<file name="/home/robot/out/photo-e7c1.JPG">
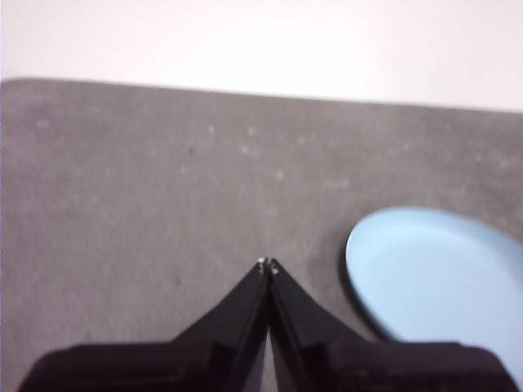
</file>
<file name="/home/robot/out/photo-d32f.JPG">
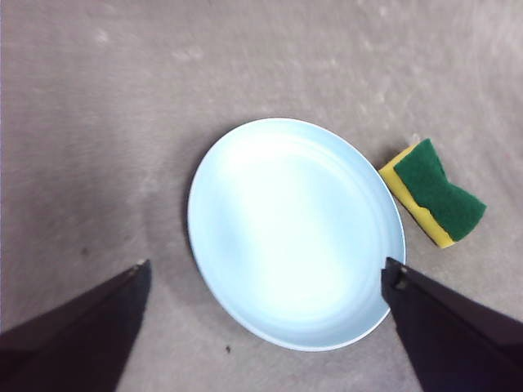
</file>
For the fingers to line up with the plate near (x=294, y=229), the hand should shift 24 millimeters to the right.
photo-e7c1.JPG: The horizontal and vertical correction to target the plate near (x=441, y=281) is 160 millimeters to the right and 122 millimeters down.
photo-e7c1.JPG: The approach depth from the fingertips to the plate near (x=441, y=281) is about 180 millimeters.
